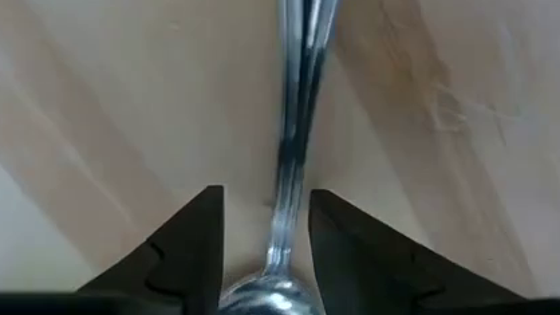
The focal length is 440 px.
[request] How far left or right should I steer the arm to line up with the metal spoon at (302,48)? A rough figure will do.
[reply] That's 5 millimeters to the right.
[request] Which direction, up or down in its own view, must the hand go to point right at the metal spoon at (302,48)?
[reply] Up, in the camera frame.
